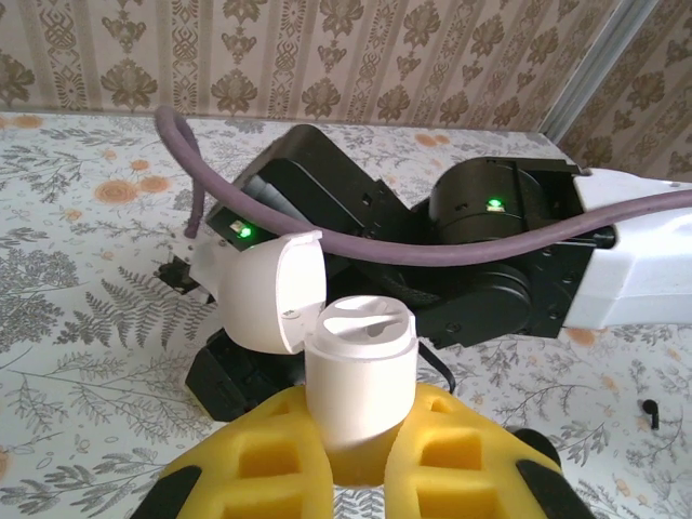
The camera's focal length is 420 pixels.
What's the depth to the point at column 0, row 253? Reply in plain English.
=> Looking through the camera, the point at column 0, row 253 is about 0.373 metres away.
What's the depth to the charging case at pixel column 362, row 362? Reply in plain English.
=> Looking through the camera, the charging case at pixel column 362, row 362 is about 0.067 metres away.
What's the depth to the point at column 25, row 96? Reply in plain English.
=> Looking through the camera, the point at column 25, row 96 is about 0.536 metres away.
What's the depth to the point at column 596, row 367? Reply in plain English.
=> Looking through the camera, the point at column 596, row 367 is about 0.479 metres away.
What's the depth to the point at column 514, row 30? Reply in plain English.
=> Looking through the camera, the point at column 514, row 30 is about 0.740 metres away.
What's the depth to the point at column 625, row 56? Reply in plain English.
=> Looking through the camera, the point at column 625, row 56 is about 0.812 metres away.
